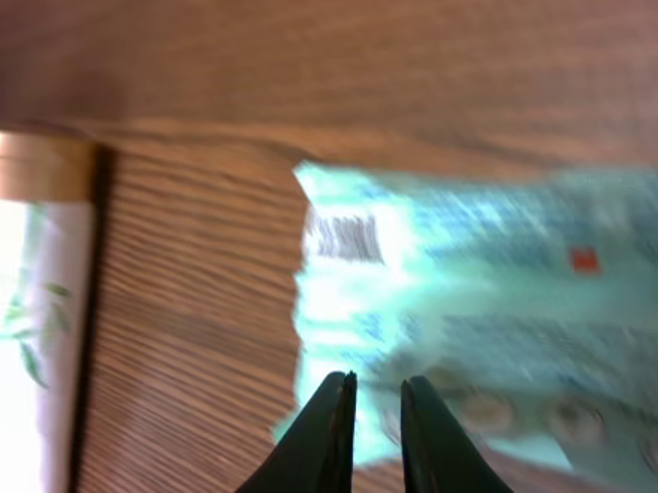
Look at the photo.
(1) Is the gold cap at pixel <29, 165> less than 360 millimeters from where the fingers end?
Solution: yes
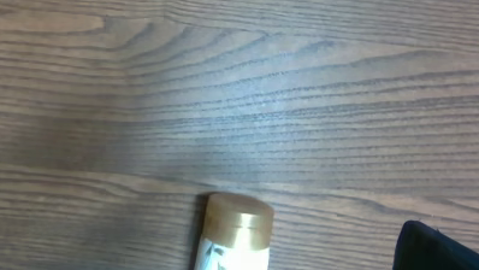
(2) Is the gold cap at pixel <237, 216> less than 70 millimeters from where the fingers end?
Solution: no
